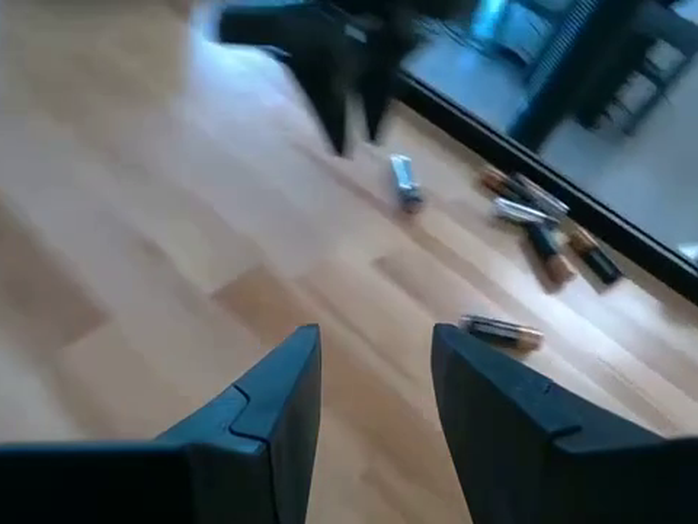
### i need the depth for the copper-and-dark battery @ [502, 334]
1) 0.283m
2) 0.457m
1)

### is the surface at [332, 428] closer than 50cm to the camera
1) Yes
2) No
1)

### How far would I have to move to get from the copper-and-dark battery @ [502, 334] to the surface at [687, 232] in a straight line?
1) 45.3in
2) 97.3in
2)

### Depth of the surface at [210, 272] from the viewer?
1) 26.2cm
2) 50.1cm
1)

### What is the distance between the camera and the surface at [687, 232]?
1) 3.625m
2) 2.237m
2)

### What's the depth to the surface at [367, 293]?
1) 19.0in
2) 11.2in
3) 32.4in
2)

